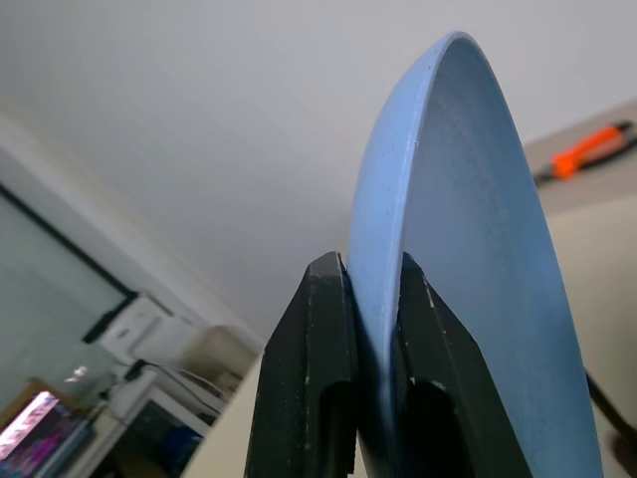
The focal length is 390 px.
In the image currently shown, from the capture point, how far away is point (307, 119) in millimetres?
777

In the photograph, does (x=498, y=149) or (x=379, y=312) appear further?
(x=498, y=149)

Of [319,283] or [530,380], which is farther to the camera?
[530,380]

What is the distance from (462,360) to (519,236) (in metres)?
0.166

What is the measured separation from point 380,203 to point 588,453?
0.173 meters

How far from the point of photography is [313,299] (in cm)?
6.9

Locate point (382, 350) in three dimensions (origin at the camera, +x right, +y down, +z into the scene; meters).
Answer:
(0.011, 0.018, 0.064)

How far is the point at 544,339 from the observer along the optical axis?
191 millimetres

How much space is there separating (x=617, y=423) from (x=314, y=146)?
67.4 centimetres

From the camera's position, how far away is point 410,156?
72 mm

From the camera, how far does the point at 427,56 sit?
96 mm

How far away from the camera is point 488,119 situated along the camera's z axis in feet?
0.563

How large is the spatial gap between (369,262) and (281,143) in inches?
31.42

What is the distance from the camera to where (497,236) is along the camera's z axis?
18.9cm

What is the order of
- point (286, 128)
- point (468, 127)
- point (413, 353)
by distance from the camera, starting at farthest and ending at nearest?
point (286, 128)
point (468, 127)
point (413, 353)

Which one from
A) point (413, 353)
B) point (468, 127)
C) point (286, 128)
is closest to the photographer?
point (413, 353)

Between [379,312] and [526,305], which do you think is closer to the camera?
[379,312]

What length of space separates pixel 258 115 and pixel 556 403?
759mm

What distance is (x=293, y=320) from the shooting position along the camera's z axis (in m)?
0.068

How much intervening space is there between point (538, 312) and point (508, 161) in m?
0.077

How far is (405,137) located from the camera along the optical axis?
7.5 centimetres

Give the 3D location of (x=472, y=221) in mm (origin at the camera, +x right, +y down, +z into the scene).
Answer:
(70, -8, 172)

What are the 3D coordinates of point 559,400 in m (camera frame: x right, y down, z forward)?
(0.112, 0.074, 0.176)
